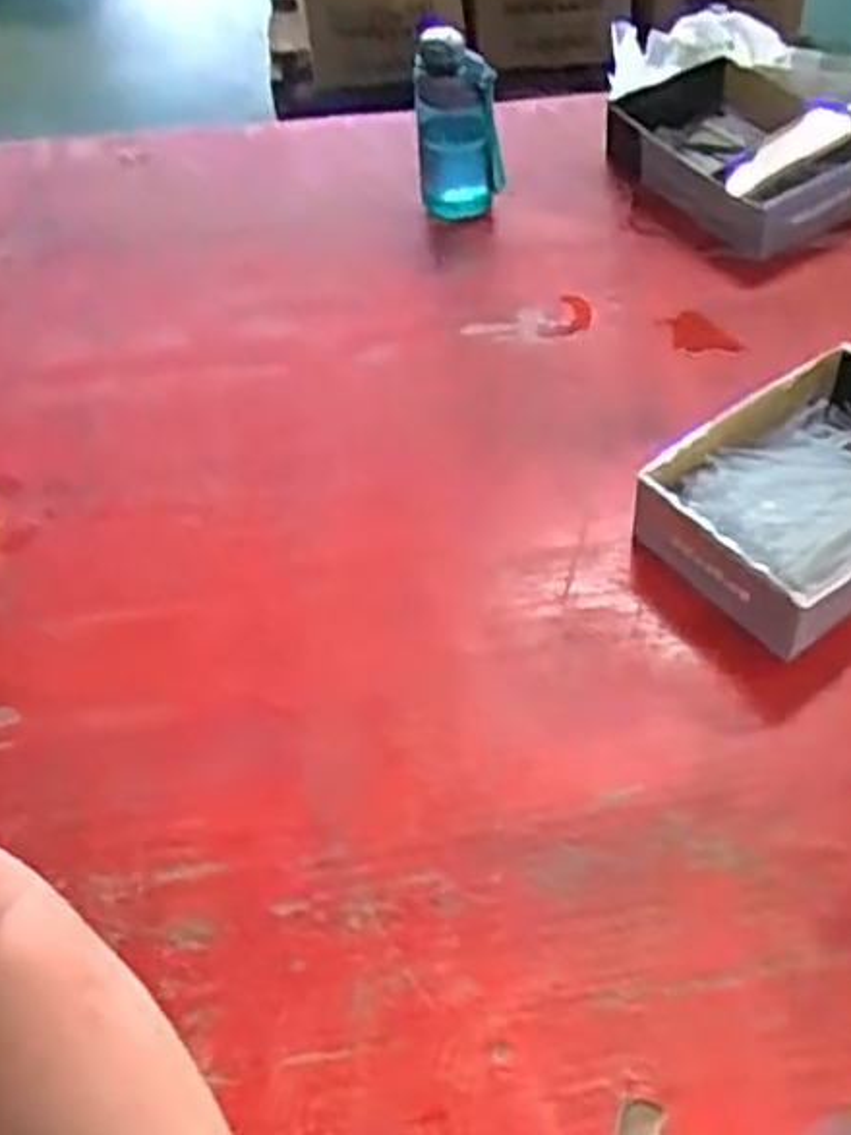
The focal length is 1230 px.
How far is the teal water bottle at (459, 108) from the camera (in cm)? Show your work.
Endpoints: (448, 23), (465, 221)
Real size ≈ 18.8 cm
Size in pixels = √((465 − 448)² + (221 − 23)²) = 199 px
Depth = focal length × real size / size in pixels = 1230 × 18.8 / 199 = 116.2 cm
